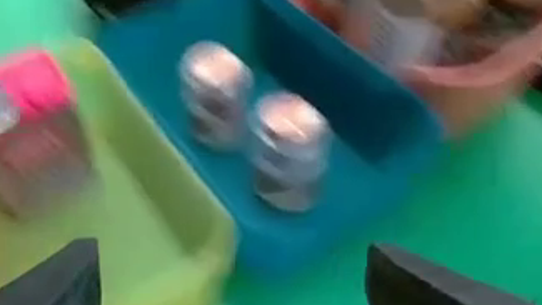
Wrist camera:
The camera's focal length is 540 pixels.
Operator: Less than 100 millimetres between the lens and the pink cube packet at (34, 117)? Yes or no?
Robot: No.
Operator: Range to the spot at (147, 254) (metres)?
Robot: 0.316
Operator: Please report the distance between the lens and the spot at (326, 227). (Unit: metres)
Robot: 0.279
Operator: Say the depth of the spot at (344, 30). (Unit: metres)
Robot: 0.401
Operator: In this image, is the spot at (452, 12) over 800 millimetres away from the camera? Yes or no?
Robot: No.
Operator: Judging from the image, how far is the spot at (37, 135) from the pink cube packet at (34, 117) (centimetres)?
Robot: 1.4
